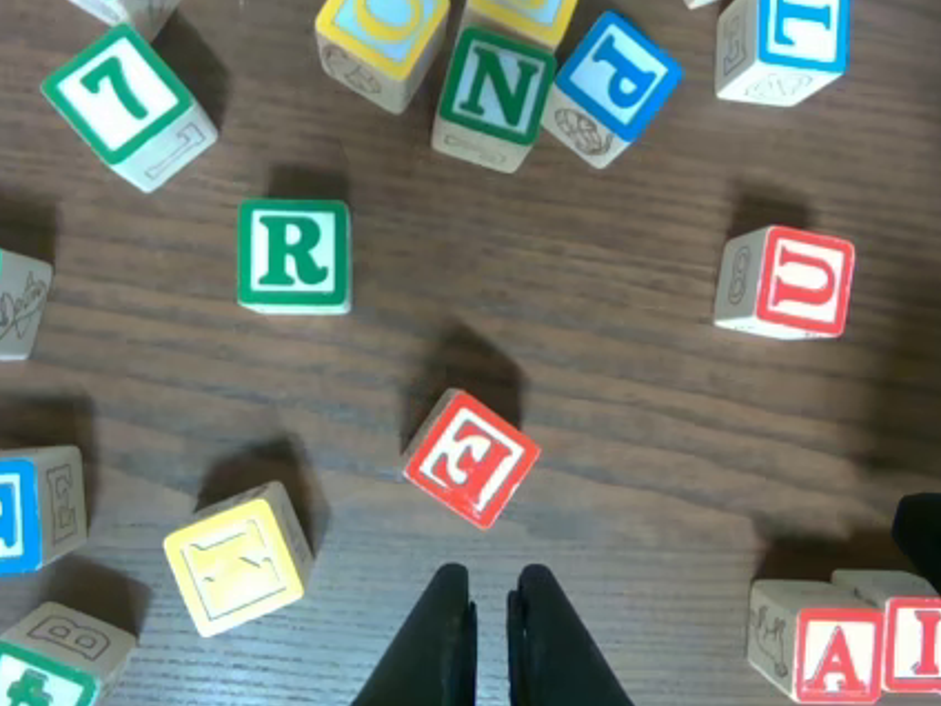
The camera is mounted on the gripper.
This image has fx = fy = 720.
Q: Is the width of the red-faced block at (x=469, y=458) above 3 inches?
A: No
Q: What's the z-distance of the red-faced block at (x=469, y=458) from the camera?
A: 20.6 centimeters
